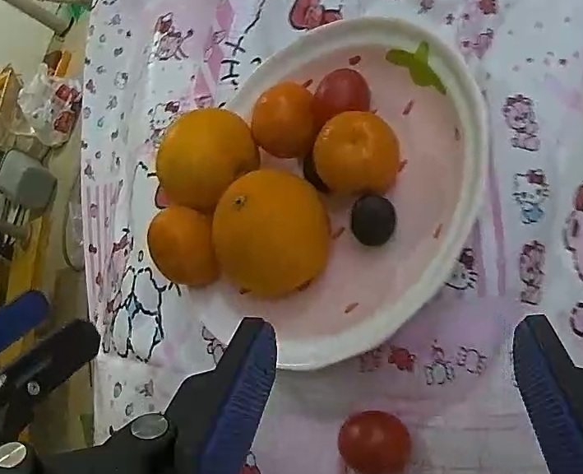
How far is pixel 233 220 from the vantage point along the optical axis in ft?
0.813

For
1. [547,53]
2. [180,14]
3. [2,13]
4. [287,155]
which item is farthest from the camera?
[2,13]

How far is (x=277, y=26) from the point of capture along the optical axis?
1.123 ft

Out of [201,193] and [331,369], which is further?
[201,193]

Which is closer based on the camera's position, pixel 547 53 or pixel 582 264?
pixel 582 264

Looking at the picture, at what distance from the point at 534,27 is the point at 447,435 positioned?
0.653 ft

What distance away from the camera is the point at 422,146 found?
0.248 m

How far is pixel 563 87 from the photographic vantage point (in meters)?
0.201

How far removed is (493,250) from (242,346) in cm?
13.9

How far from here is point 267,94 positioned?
28.5 cm

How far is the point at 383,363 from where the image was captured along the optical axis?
0.748 ft

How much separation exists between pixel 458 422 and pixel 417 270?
2.76 inches

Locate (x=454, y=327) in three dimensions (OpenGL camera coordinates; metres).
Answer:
(0.069, -0.040, -0.210)

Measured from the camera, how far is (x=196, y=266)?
27.0 centimetres

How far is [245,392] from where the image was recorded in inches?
3.98

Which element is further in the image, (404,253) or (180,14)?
(180,14)

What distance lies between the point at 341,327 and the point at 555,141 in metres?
0.131

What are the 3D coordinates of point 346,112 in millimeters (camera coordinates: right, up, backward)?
(27, 62, -247)

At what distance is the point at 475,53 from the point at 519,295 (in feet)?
0.412

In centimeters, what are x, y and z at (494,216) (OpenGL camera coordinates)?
(8.9, 0.8, -21.0)

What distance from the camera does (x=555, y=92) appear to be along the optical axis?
20.3 cm

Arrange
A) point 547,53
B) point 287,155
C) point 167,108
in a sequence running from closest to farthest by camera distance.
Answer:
point 547,53, point 287,155, point 167,108

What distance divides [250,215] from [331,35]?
0.410 feet
